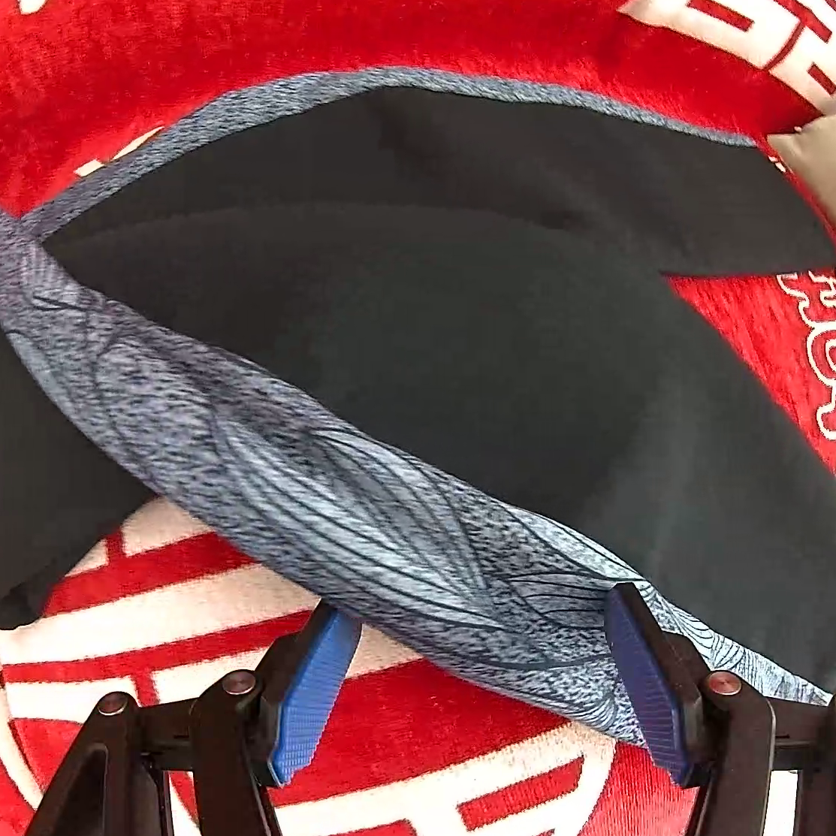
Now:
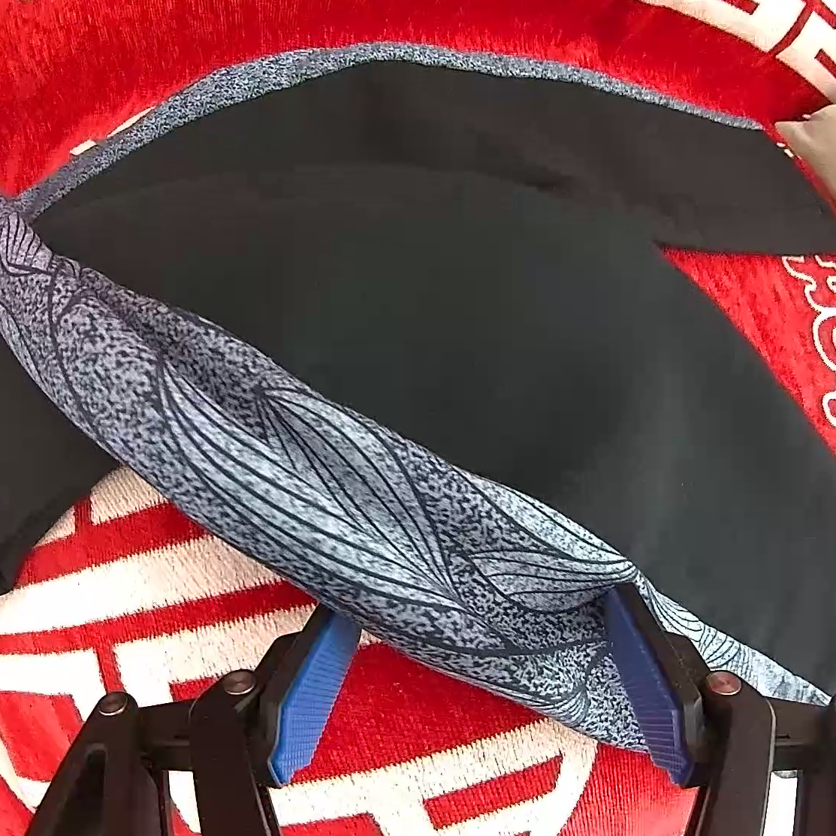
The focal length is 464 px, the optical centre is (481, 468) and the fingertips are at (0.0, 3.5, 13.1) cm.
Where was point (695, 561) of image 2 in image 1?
[703, 573]
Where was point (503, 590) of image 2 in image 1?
[539, 609]
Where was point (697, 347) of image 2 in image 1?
[700, 373]
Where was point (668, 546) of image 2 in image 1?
[677, 561]
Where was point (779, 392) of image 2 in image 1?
[775, 412]
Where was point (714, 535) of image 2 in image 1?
[718, 548]
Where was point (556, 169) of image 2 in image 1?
[564, 199]
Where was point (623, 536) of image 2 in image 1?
[636, 555]
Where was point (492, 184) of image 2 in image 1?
[506, 217]
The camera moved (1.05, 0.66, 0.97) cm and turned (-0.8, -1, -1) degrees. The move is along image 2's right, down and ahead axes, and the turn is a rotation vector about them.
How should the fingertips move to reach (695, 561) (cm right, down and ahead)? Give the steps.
Same point in image 1: (703, 573)
Lens distortion: too large to triangulate
Estimated depth ≈ 14.6 cm
Right of the camera ≈ 7.4 cm
Down from the camera ≈ 3.2 cm
From the fingertips = (right, down, depth) - fingertips = (7.4, 3.2, 14.6) - (0.0, 3.5, 13.1) = (7.4, -0.3, 1.5) cm
If I closed now, would that point be between the fingertips? no
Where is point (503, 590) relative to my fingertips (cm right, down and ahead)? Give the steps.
Same point in image 1: (539, 609)
Lens distortion: small
Without the rotation = (539, 609) rotated by (0.8, 1, 1) degrees = (545, 603)
Disparity in x = 545 - 503 = 42 px
Pixels from centre = 545 - 481 = 64 px
Depth = (focal length × move right - pixels from centre × move ahead) / disparity = (464 × 1.05 - 64 × 0.97) / 42 = (487.2 - 62.08) / 42 = 425.12 / 42 = 10.1 cm
Right of the camera = (x - centre x) × depth / focal length = (503 - 481) × 10.1 / 464 = 0.5 cm
Down from the camera = (y - centre y) × depth / focal length = (590 - 468) × 10.1 / 464 = 2.7 cm
From the fingertips = (right, down, depth) - fingertips = (0.5, 2.7, 10.1) - (0.0, 3.5, 13.1) = (0.5, -0.8, -3.0) cm
If I closed now, would that point be between the fingertips? maybe
